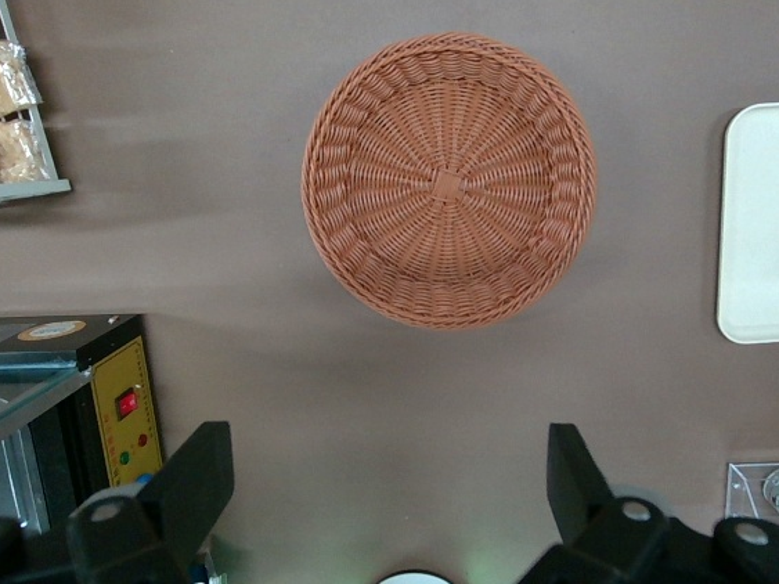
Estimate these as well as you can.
Input: Hey, how wide's the round reddish-brown basket?
Output: The round reddish-brown basket measures 29.0 centimetres across.
